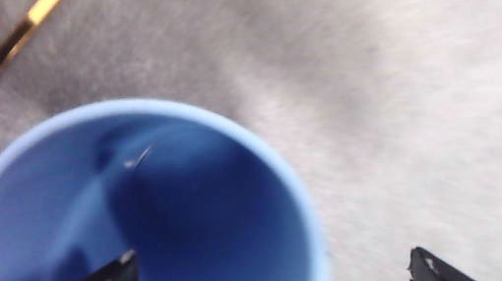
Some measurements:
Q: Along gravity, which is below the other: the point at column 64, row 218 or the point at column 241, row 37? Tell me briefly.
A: It's the point at column 241, row 37.
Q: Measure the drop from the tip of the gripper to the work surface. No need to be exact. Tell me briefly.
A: The tips are 86 millimeters up.
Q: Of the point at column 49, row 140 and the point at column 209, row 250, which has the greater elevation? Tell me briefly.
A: The point at column 49, row 140 is higher.
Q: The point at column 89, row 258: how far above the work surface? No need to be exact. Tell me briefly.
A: It's 54 millimeters up.
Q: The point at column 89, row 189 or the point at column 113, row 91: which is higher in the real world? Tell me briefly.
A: The point at column 89, row 189 is higher.
